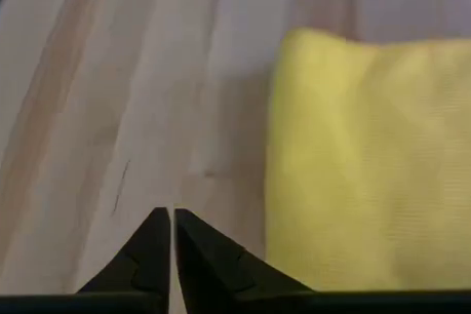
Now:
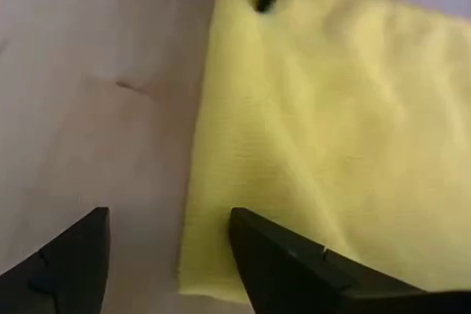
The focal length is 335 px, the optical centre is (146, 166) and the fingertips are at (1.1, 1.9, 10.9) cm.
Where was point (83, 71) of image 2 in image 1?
[182, 168]
